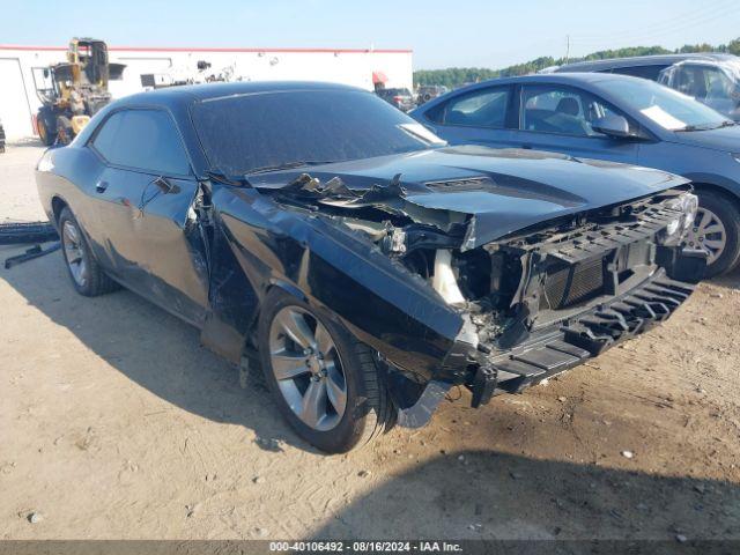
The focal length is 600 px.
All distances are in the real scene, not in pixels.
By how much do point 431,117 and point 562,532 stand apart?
16.8ft

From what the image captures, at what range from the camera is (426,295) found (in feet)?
7.65

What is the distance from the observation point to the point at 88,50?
20562 millimetres

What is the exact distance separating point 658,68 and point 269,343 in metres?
7.66

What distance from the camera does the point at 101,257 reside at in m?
4.73

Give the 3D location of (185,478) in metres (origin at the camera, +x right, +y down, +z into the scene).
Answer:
(-0.89, 0.96, 2.88)

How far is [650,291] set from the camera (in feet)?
10.8

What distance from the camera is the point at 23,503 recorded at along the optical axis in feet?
9.09

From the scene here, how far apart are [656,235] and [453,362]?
5.74ft

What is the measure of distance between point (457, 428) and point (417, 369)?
91 cm

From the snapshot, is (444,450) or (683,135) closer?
(444,450)

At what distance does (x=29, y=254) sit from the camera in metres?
6.60

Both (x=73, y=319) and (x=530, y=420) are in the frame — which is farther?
(x=73, y=319)

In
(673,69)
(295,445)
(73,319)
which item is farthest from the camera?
(673,69)

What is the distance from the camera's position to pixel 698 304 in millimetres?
4637

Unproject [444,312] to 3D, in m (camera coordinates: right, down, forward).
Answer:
(0.28, 0.13, 2.27)

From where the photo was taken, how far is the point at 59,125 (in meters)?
19.3

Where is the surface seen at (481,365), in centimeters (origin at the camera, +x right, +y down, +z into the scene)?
(43, 34, 234)

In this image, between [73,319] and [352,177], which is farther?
[73,319]

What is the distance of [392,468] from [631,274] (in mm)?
1669

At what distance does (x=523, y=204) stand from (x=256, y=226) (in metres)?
1.27

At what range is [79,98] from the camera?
64.5 ft

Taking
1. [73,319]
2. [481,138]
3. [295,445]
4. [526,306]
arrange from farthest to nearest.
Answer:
[481,138]
[73,319]
[295,445]
[526,306]
